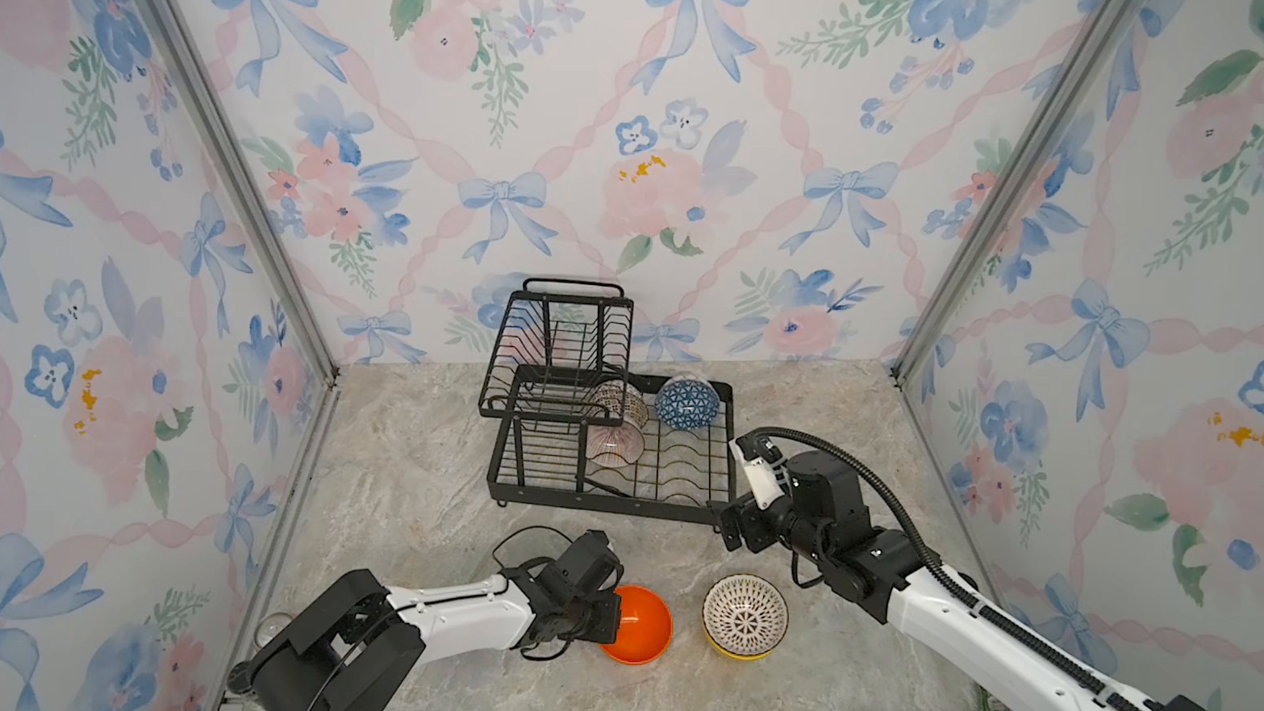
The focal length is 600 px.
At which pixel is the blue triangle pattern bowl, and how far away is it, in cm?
(684, 403), 113.3 cm
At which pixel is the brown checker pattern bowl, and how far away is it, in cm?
(635, 407), 111.2 cm
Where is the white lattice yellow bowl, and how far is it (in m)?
(744, 616), 0.868 m
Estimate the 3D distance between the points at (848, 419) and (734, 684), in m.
0.575
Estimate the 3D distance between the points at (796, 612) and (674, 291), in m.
0.596
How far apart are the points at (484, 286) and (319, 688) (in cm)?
82.1
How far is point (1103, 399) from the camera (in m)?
0.796
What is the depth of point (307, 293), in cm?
112.0
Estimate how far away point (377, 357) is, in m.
1.246
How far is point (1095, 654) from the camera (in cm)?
80.0
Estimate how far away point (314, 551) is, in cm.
97.4
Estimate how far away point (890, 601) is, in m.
0.556
